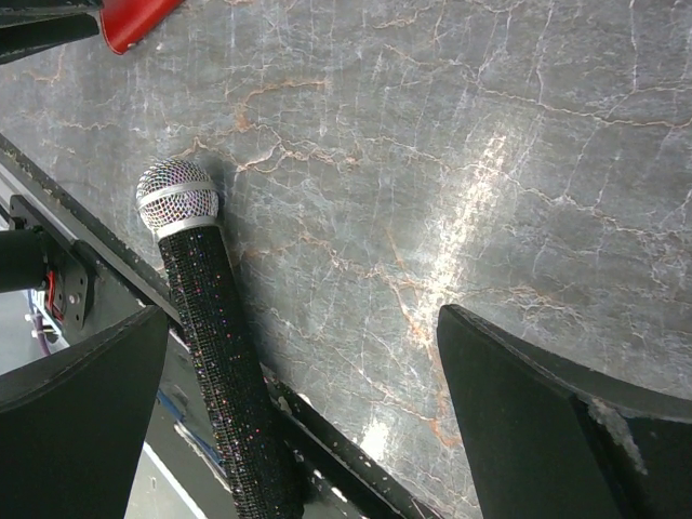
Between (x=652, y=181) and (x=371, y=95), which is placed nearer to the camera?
(x=652, y=181)

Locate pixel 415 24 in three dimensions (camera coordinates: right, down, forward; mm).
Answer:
(31, -106, 213)

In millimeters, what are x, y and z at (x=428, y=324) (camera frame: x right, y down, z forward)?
(39, 31, 225)

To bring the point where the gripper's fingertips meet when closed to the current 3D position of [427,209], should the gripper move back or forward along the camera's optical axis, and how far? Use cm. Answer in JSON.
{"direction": "forward", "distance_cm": 7.1}

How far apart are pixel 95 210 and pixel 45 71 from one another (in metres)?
0.162

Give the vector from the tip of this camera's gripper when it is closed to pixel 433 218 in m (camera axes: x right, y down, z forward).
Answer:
(0.054, -0.036, 0.070)

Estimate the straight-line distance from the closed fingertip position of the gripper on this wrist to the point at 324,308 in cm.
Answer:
11.4

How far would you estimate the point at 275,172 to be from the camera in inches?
10.73

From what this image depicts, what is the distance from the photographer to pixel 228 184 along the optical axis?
0.298 meters

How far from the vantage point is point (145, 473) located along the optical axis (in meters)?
0.399

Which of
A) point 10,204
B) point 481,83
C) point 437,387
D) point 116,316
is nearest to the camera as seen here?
point 481,83

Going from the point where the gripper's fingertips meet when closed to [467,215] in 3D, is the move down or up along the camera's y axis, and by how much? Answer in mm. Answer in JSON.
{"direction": "up", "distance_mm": 37}

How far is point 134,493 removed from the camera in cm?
41.7

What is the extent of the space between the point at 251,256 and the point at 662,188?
21.0 cm

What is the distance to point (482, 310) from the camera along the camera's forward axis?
210mm

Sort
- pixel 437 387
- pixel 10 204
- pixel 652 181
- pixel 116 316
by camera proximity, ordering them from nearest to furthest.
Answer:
1. pixel 652 181
2. pixel 437 387
3. pixel 116 316
4. pixel 10 204

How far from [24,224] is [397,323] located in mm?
460

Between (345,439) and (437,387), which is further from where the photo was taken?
(345,439)

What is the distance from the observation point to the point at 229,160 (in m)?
0.294

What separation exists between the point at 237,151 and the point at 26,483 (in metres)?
0.243

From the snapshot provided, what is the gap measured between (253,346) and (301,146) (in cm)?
12.3

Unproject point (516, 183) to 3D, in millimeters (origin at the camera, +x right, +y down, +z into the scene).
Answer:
(69, -31, 196)

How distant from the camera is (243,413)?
267 mm

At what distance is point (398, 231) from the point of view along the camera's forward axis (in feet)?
0.754

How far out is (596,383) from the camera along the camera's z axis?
0.290ft

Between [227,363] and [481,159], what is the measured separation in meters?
0.176

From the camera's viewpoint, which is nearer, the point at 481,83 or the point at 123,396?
the point at 123,396
